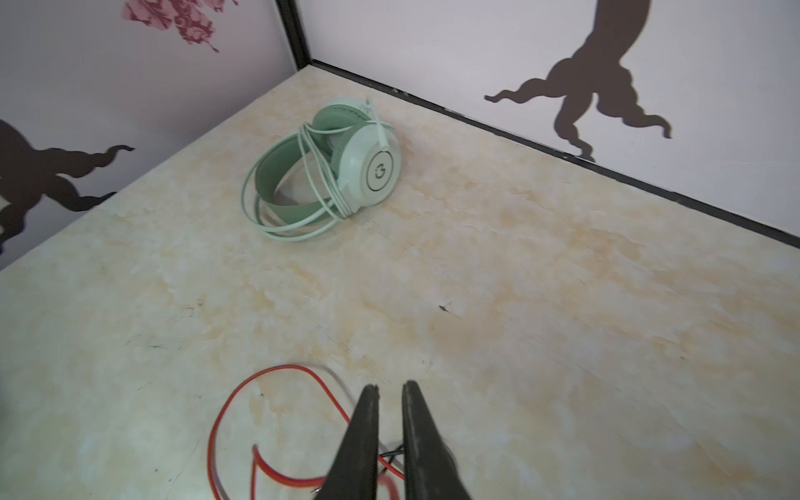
Question: Is the mint-green headphones @ column 372, row 173 on the left or right of the gripper as seen in the photo? Tell me briefly.
Answer: I'm going with left.

Question: How far ahead of the fingertips is the mint-green headphones @ column 372, row 173, measured along the gripper's pointing direction? Tell me briefly.
Answer: 28.9 cm along the approach axis.

